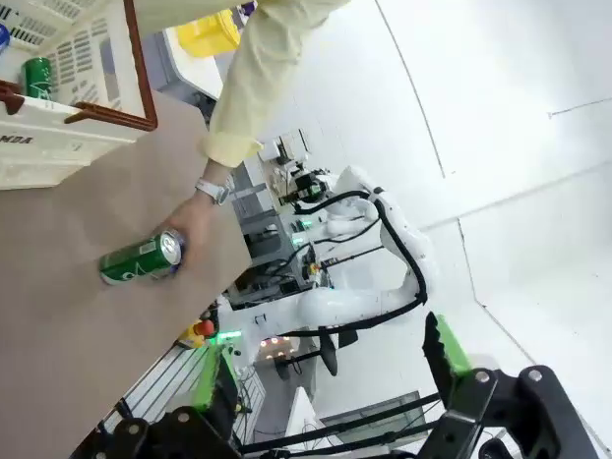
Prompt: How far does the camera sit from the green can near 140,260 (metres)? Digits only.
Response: 0.49

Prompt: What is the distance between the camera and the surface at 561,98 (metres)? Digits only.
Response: 3.58

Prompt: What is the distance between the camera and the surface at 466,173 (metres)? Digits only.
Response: 4.07

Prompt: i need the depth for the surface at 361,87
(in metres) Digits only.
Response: 4.09

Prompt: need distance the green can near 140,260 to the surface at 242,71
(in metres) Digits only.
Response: 0.40

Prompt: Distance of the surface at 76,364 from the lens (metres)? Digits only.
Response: 0.39

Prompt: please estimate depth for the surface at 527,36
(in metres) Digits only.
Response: 3.50

